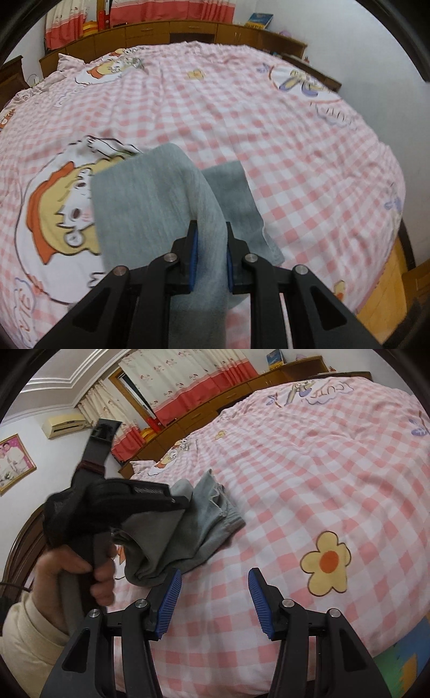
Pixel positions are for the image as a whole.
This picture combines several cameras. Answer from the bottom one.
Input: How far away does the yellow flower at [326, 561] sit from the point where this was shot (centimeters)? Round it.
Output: Approx. 11cm.
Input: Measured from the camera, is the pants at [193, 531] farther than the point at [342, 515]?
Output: Yes.
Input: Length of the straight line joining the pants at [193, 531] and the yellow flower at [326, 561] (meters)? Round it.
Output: Approx. 0.17m.
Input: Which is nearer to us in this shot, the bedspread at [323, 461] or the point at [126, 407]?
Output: The bedspread at [323, 461].
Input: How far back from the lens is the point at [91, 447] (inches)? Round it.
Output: Approx. 4in.
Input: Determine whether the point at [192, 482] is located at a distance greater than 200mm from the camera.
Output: Yes.
